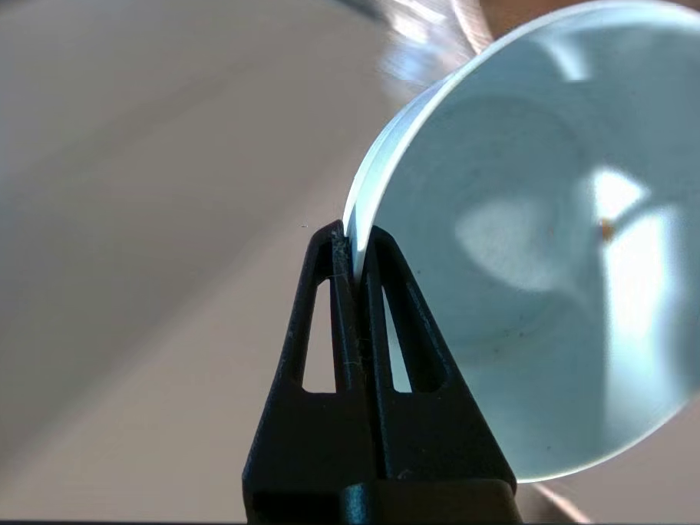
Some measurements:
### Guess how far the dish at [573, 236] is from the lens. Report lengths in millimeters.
About 210mm

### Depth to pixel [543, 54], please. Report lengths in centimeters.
About 15.1cm

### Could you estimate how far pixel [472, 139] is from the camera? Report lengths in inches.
About 7.2in

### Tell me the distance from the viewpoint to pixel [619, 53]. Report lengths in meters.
About 0.151m

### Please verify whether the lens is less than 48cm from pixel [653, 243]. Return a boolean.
True

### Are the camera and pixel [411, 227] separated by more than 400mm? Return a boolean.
False

